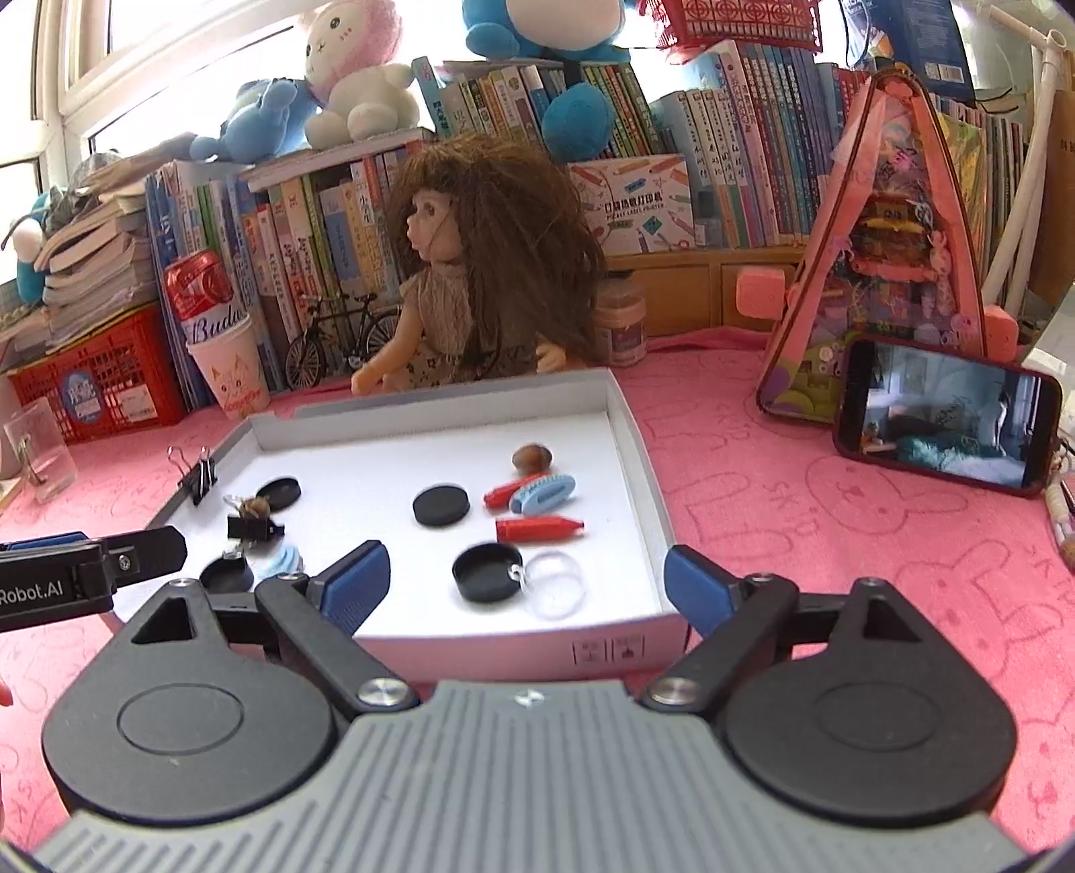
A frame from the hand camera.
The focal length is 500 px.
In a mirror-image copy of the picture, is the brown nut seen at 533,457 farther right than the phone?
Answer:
yes
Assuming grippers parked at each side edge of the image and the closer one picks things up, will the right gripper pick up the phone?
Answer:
yes
